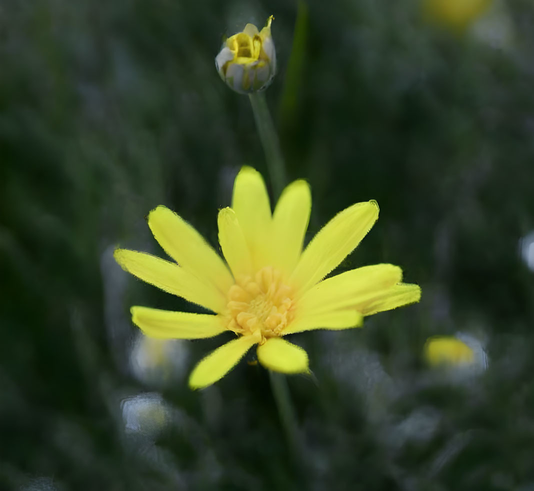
Q1. I'm trying to tell which is farther from the camera, the point at 403,331 or the yellow flower located at 262,278.
A1. The point at 403,331 is further away.

Q2. Please tell me whether the point at 352,227 or the point at 204,215 is farther from the camera.
A2. I'd go with the point at 204,215.

Q3. Please report the distance between the lens and the yellow petal located at 170,279. A rough figure will do.
A3. Around 10 centimeters.

Q4. Is the yellow disc florets less than 8.1 centimeters away from where the picture was taken? Answer yes or no.
A4. no

Q5. Give the depth of the point at 326,246 relative to the camera. A rough figure will do.
A5. It's 10 centimeters away.

